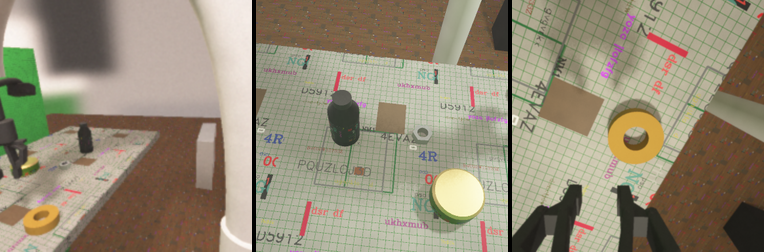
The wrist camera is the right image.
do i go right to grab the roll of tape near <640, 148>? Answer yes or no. Yes.
